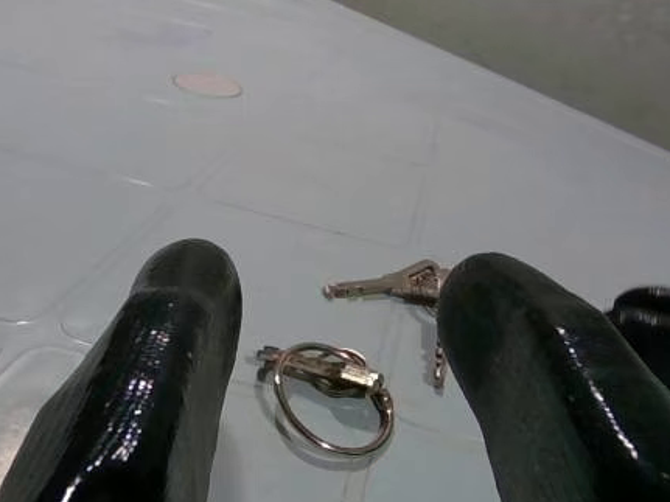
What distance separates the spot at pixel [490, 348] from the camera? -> 0.090 m.
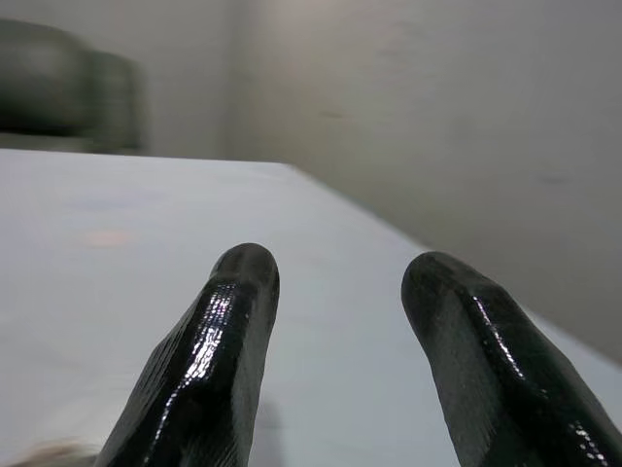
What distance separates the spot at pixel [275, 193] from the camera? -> 0.809 m.
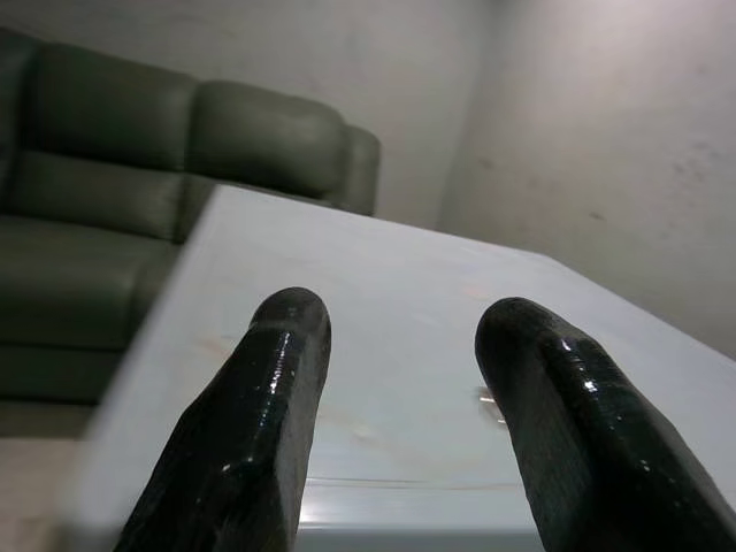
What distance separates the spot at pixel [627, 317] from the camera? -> 0.804 m.
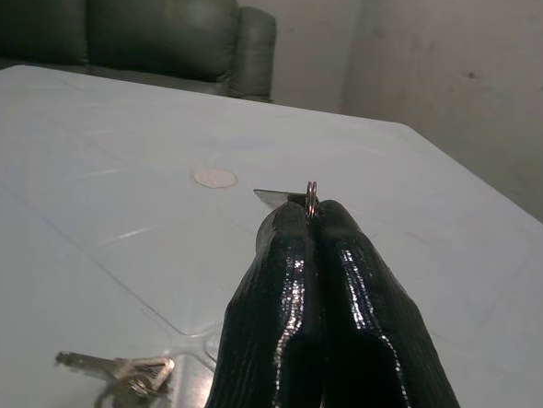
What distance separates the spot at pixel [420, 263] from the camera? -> 0.321 m.
